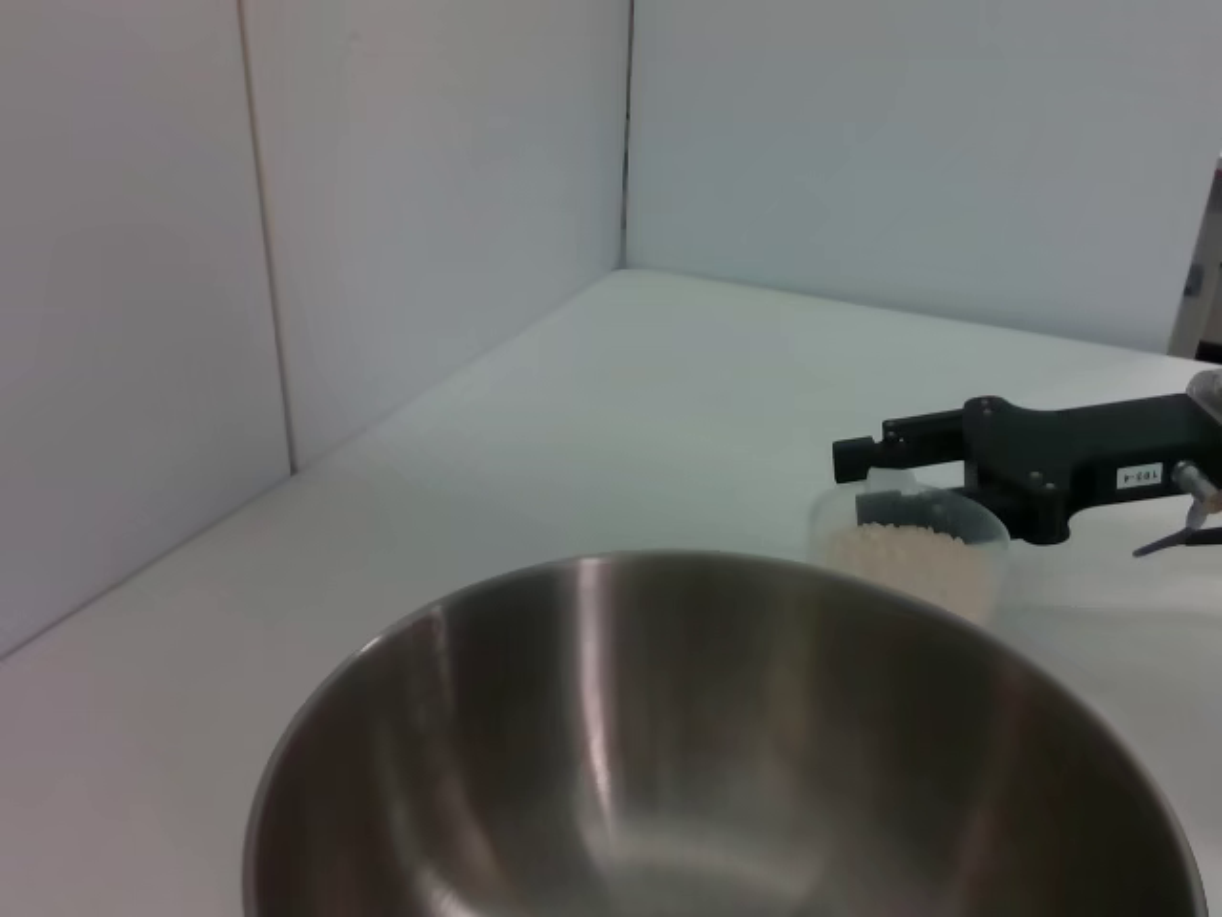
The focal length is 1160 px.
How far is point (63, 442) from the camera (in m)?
0.467
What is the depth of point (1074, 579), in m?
0.533
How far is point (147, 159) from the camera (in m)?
0.469
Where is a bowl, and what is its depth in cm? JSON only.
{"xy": [726, 767], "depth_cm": 38.4}
